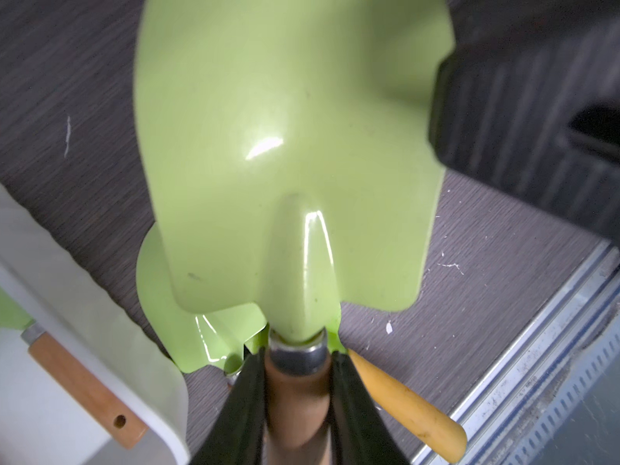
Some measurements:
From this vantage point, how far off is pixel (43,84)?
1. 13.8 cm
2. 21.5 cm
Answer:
1. 13.8 cm
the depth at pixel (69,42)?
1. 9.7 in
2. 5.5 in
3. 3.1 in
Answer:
2. 5.5 in
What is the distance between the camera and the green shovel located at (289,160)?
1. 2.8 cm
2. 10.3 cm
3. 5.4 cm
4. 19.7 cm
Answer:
3. 5.4 cm
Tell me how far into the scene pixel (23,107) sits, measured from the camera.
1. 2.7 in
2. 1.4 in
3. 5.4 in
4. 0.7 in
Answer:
3. 5.4 in
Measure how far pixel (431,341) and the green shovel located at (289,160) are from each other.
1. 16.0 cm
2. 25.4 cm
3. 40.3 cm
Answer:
2. 25.4 cm
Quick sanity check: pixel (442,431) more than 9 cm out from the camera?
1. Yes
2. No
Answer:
1. Yes
